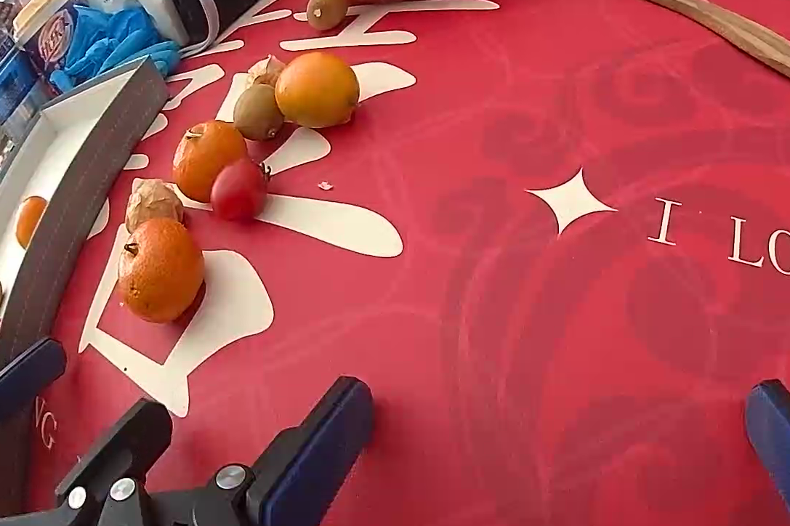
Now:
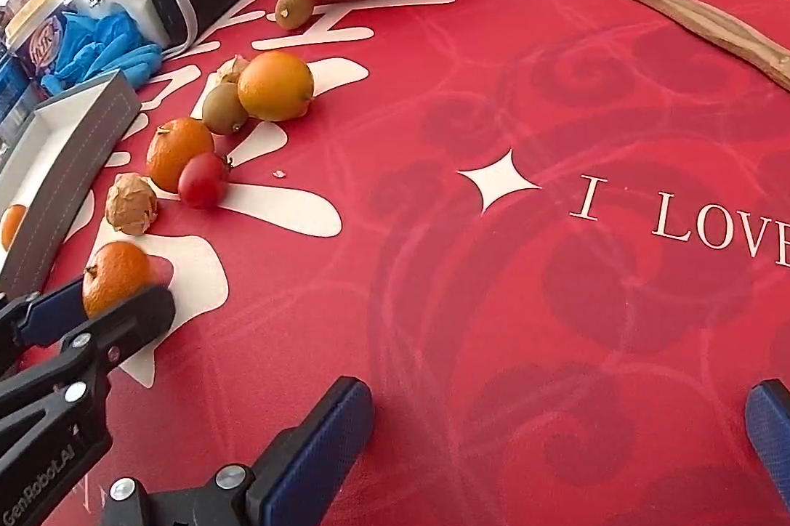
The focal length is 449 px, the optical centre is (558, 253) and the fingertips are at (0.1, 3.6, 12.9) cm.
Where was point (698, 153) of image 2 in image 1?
[763, 178]
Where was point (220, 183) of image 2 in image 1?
[258, 193]
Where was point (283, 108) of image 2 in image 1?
[328, 114]
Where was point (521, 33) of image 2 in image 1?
[574, 44]
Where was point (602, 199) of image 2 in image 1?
[678, 223]
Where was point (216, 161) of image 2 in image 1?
[254, 169]
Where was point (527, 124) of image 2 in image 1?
[594, 142]
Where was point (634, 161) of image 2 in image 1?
[704, 185]
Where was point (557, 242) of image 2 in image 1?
[638, 267]
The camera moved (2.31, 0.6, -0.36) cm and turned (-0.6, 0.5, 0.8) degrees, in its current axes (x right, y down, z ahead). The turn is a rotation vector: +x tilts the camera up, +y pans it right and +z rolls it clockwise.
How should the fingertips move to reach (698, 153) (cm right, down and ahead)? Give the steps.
Same point in image 1: (763, 178)
Lens distortion: too large to triangulate
Estimated depth ≈ 15.9 cm
Right of the camera ≈ 5.3 cm
Down from the camera ≈ -3.7 cm
Offset = (right, down, depth) - fingertips = (5.3, -3.7, 15.9) - (0.1, 3.6, 12.9) = (5.2, -7.3, 3.0) cm
Would closing now pinch that exact spot? no
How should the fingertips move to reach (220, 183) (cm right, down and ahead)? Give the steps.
Same point in image 1: (258, 193)
Lens distortion: too large to triangulate
Estimated depth ≈ 14.0 cm
Right of the camera ≈ -13.5 cm
Down from the camera ≈ -2.8 cm
Offset = (right, down, depth) - fingertips = (-13.5, -2.8, 14.0) - (0.1, 3.6, 12.9) = (-13.6, -6.4, 1.1) cm
Would closing now pinch that exact spot? no
